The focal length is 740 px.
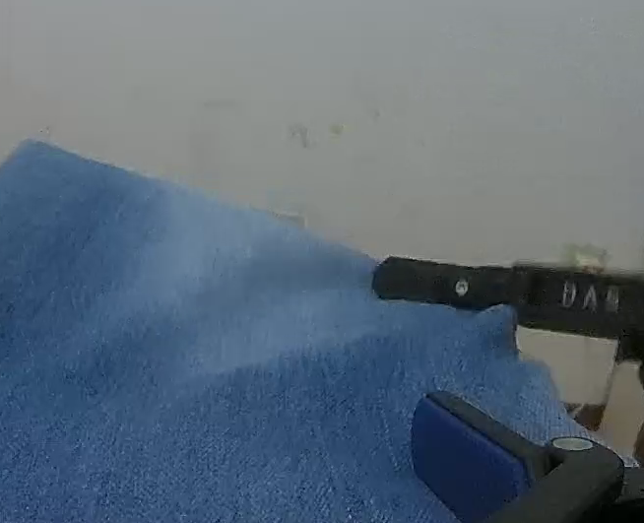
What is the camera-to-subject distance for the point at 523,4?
106.3 centimetres

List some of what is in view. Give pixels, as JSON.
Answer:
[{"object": "blue garment", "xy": [173, 369]}]

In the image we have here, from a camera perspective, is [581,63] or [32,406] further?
[581,63]

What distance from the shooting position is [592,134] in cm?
113.3

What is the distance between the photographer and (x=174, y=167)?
113.9 centimetres

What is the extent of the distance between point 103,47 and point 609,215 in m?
0.87

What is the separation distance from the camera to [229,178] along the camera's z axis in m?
1.15

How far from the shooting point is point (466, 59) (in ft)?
3.59

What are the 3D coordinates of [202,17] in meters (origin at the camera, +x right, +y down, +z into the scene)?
(-0.173, -0.368, 1.061)

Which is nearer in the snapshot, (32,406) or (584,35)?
(32,406)

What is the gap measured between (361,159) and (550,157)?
310 mm

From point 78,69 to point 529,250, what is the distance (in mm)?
786

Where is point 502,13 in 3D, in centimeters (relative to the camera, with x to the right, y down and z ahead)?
(28.9, -37.1, 106.8)

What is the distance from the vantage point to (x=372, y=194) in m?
1.16

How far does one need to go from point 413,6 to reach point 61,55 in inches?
21.70

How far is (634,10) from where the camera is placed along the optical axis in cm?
106.5

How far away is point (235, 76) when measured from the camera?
1093 millimetres
